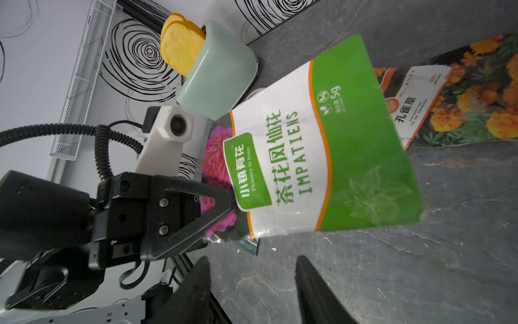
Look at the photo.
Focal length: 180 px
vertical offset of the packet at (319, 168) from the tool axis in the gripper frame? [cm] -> up by 3.5 cm
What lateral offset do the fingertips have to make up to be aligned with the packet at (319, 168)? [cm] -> right by 3.9 cm
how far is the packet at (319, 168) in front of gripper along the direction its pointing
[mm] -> 35 mm
